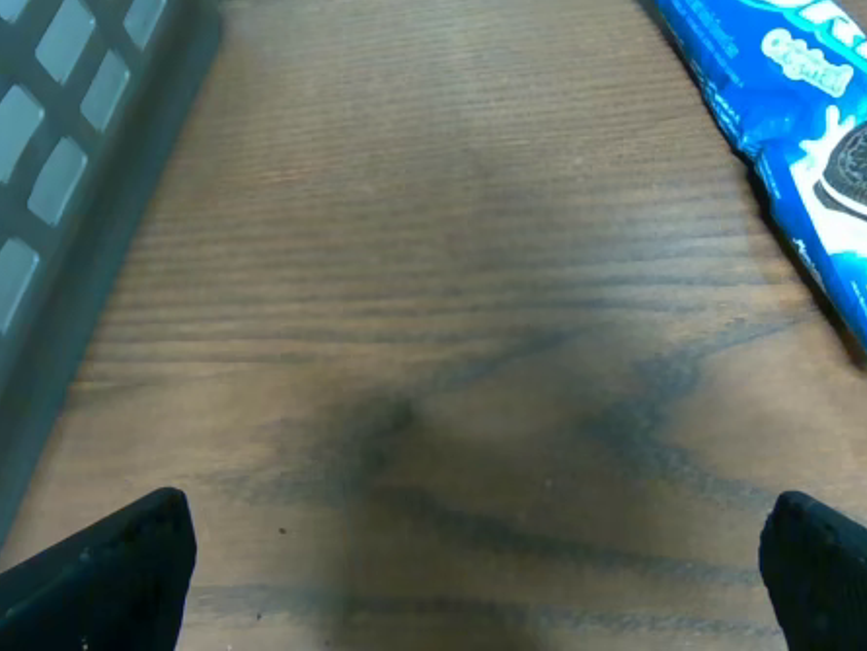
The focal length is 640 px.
Give me the depth of the large grey plastic basket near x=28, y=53.
1: 113.1 cm
2: 31.9 cm
3: 60.1 cm
4: 16.9 cm
4: 16.9 cm
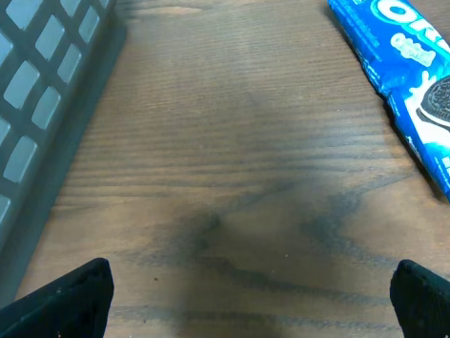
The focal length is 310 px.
Give me the depth of the Oreo pack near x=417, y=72.
1: 7.2 cm
2: 32.4 cm
3: 11.9 cm
4: 19.7 cm
4: 19.7 cm
